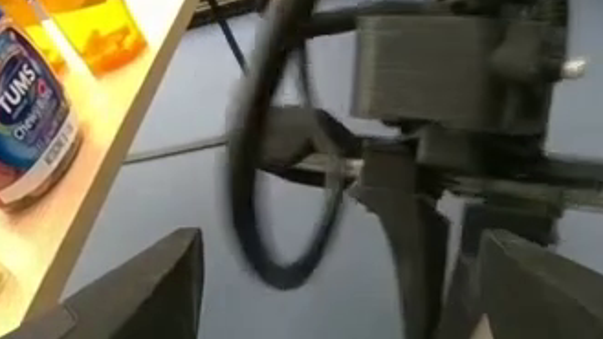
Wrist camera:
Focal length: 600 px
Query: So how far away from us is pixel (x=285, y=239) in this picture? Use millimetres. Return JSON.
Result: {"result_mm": 404}
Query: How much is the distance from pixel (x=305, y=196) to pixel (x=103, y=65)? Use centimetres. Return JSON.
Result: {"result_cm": 16.6}
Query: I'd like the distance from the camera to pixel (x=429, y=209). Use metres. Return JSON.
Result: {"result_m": 0.230}
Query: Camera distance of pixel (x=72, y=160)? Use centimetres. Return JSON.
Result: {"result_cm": 27.9}
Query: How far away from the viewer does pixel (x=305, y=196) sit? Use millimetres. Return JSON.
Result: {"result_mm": 426}
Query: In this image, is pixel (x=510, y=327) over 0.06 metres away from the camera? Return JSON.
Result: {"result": true}
